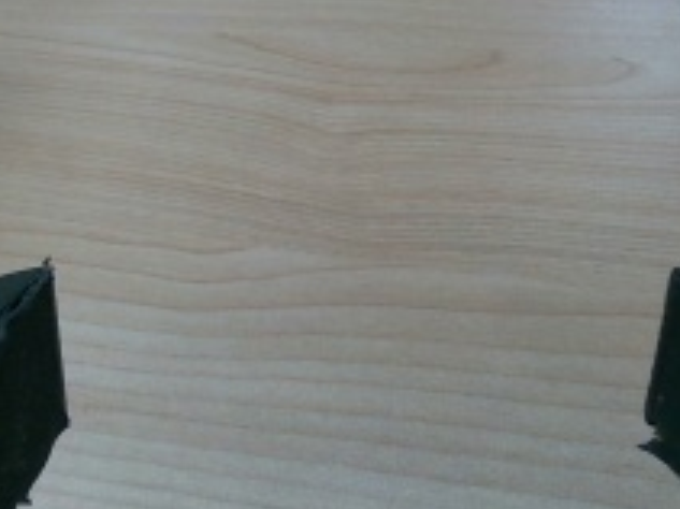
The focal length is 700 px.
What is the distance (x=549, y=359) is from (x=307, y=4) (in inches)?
6.53

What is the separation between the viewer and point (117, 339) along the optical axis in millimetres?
170

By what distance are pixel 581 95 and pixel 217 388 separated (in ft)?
0.486

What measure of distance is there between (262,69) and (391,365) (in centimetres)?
12.3

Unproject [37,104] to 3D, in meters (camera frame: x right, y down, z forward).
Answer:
(-0.103, -0.051, 0.230)

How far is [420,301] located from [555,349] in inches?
1.32

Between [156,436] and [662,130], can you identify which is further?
[662,130]

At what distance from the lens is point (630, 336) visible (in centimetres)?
17.1

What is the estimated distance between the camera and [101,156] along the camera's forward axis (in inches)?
8.40

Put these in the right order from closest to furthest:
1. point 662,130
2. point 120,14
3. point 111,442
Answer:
point 111,442 < point 662,130 < point 120,14

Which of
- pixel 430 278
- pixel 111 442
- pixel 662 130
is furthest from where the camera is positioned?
pixel 662 130

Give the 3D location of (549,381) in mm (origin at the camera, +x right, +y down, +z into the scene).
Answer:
(47, 29, 163)

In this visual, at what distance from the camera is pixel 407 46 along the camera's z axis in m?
0.246

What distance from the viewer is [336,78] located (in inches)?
9.28

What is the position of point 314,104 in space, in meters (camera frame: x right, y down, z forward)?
(-0.009, -0.048, 0.227)

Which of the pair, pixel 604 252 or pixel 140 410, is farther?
pixel 604 252

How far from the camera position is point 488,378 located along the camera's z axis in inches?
6.44

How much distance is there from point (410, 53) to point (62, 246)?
0.133 m

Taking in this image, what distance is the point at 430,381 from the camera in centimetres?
16.3

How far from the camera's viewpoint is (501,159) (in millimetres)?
209

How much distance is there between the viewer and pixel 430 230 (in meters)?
0.192

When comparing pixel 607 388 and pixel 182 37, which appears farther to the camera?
pixel 182 37

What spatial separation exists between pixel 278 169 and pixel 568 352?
0.314ft
